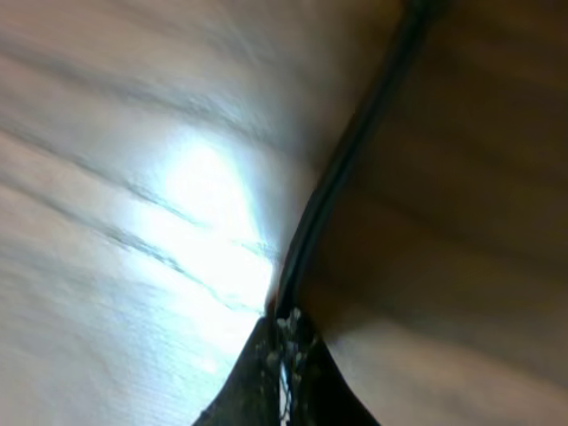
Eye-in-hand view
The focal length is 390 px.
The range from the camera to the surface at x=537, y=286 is 8.5 cm.
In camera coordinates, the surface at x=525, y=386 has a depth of 9.8 cm.
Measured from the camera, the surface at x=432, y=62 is 6.8 cm away.
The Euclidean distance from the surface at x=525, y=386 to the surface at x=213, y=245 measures 8.6 cm.
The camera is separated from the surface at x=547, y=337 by 9.0 cm.
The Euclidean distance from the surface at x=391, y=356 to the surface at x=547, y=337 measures 3.6 cm.
